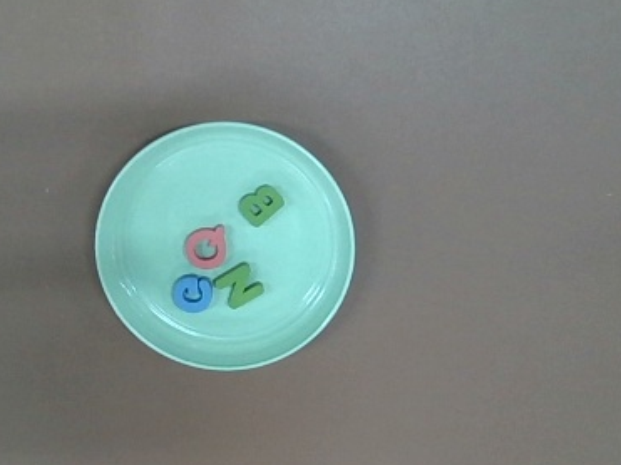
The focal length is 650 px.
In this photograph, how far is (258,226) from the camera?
1.673ft

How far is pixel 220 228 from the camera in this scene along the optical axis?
1.657 feet

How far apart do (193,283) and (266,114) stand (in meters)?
0.144

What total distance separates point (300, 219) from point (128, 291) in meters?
0.148

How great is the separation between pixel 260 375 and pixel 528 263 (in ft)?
0.788

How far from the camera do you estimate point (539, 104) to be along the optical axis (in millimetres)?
506

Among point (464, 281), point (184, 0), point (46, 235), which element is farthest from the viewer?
point (464, 281)

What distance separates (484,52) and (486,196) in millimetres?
108

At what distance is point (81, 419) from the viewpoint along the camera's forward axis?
0.544 meters

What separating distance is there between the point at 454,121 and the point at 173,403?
328 mm

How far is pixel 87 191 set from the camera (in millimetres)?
495

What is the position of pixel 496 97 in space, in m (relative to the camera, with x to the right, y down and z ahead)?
(0.138, -0.100, 0.503)

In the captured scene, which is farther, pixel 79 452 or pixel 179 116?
pixel 79 452

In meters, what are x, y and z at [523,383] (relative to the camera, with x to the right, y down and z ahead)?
(0.184, 0.132, 0.568)

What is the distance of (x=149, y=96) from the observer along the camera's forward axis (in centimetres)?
48.1

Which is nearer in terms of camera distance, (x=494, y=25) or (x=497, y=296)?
(x=494, y=25)

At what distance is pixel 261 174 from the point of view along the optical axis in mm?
500

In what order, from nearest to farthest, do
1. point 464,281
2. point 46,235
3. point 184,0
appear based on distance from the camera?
point 184,0 < point 46,235 < point 464,281

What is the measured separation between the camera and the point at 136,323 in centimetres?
50.5

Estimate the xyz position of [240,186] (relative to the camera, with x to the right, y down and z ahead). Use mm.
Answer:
(-55, -35, 501)

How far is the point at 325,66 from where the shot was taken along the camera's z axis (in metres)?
0.487

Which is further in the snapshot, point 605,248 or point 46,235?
point 605,248

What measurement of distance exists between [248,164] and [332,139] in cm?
6.6
